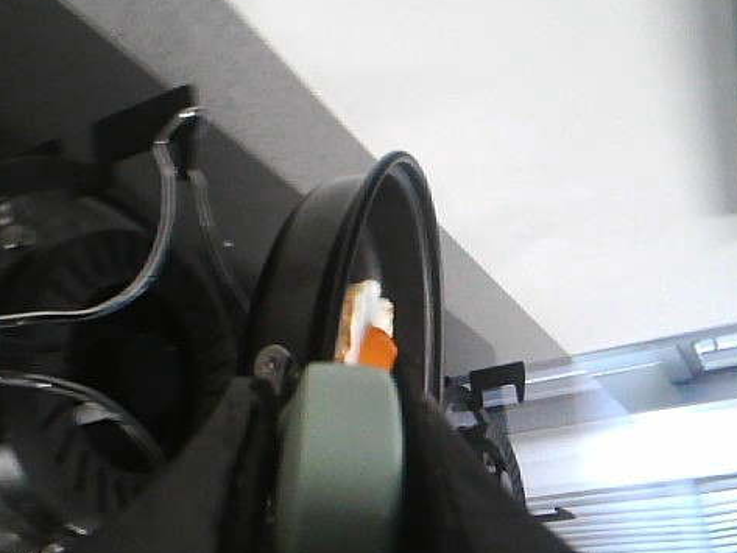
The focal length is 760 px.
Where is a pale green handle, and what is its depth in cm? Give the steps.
Position in the image: (332, 503)
Edge pixels: (276, 494), (399, 503)
Size in pixels = sqrt((399 - 276)^2 + (503 - 494)^2) = 123 px
Physical size ≈ 1.6 cm
Depth = focal length * physical size / size in pixels = 760 * 1.6 / 123 = 9.9 cm
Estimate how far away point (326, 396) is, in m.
0.107
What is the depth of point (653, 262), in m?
0.913
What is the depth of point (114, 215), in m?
0.315
